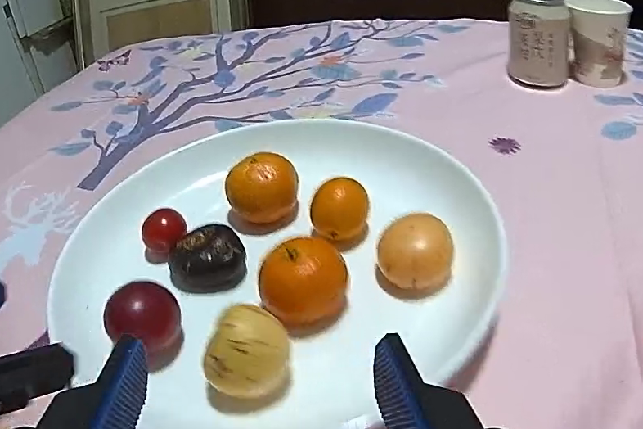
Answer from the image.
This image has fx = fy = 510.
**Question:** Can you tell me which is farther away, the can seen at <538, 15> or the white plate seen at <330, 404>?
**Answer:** the can

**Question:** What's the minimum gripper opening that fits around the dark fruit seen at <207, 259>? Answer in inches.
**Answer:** about 1.8 inches

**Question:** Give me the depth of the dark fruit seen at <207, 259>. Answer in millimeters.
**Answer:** about 280 millimeters

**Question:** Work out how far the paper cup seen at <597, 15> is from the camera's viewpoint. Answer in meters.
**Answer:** about 0.375 meters

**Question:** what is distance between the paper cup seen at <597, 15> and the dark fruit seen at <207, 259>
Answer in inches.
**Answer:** about 16.6 inches

